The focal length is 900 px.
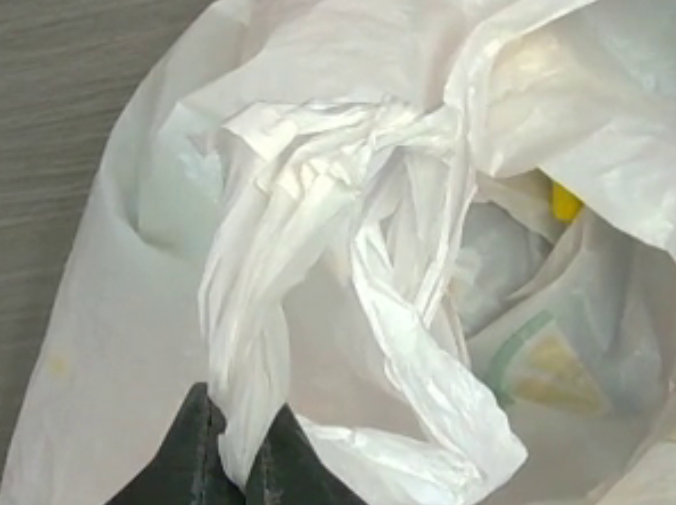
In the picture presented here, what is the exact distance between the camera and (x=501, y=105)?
365 mm

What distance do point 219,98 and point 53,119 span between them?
0.150 m

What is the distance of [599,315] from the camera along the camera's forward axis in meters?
0.387

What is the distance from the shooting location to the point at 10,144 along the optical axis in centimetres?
41.4

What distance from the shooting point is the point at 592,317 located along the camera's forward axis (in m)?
0.388

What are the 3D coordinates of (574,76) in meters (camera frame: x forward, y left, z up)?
(0.357, -0.090, 0.068)

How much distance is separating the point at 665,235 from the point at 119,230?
205 mm

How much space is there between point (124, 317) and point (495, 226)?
6.61 inches

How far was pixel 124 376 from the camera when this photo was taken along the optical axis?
0.353 meters

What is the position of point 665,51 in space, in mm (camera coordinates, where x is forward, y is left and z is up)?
(344, -120, 74)

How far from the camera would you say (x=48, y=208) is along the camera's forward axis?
40.8cm

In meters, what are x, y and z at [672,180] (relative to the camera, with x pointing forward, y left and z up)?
(0.331, -0.119, 0.025)

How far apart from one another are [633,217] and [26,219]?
0.860 ft

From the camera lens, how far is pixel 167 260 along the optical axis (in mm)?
340

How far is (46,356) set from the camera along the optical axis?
373 mm

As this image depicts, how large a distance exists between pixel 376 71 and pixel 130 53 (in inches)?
6.86

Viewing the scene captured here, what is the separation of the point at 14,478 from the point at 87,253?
0.345 feet

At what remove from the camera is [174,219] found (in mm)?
336
